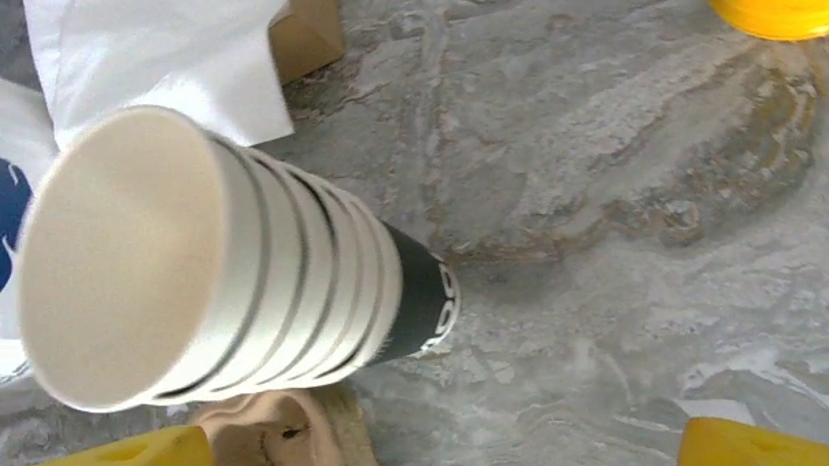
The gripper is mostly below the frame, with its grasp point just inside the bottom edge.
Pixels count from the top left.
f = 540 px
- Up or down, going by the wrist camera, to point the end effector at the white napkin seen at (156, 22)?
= up
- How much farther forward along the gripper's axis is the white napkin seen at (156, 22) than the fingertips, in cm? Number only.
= 37.8
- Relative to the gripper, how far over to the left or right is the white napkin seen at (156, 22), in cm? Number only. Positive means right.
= -22.0
